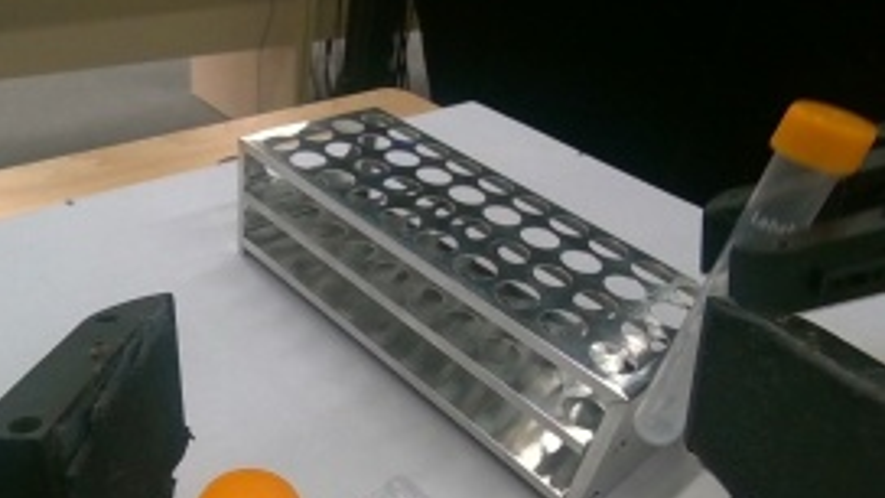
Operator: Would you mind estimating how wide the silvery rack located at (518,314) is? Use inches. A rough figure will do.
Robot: 4 inches
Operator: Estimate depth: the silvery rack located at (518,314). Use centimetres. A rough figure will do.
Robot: 28 centimetres
